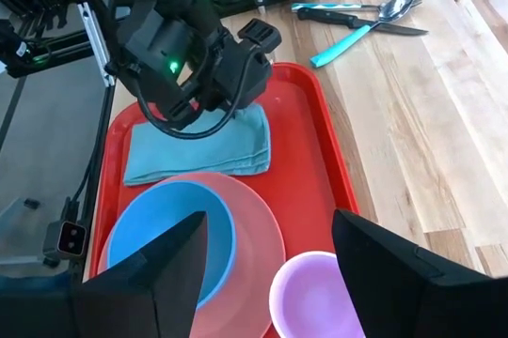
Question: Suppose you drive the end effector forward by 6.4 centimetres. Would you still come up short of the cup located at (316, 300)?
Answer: yep

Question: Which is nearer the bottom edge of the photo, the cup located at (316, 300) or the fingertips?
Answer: the cup located at (316, 300)

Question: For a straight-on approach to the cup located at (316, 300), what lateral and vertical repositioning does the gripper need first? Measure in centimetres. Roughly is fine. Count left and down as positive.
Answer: (-6, 16)

